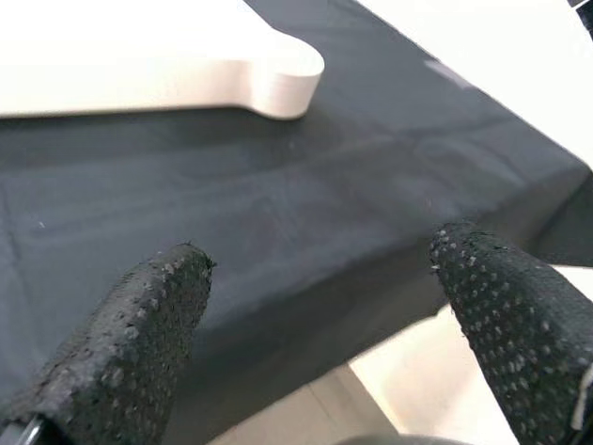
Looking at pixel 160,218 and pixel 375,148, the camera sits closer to pixel 160,218.
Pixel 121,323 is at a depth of 0.06 meters.
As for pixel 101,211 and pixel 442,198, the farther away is pixel 442,198.
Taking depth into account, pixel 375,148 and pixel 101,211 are 0.23 meters apart.
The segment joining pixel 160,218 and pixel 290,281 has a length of 0.08 meters.
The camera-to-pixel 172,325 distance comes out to 0.08 meters.
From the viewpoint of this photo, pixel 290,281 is 0.22 meters away.
